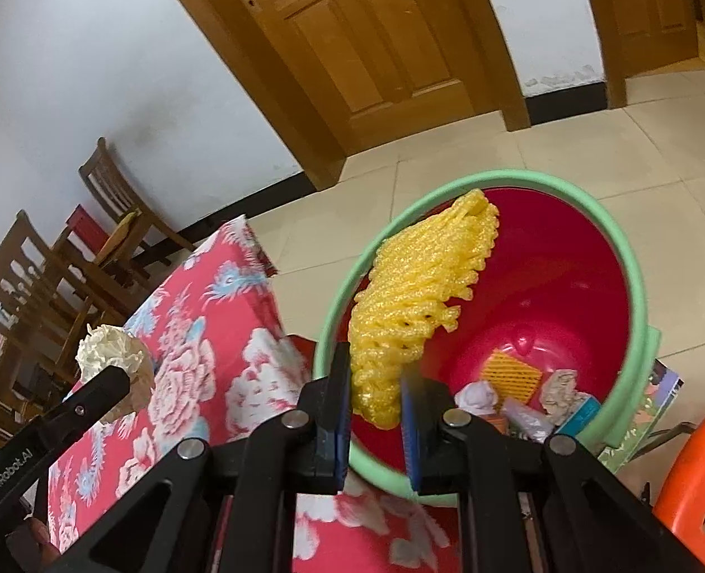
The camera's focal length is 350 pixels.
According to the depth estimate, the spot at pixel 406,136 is 146.9 centimeters from the camera.
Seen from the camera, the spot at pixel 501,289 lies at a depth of 35.9 centimeters.
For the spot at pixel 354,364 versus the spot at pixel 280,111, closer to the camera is the spot at pixel 354,364.
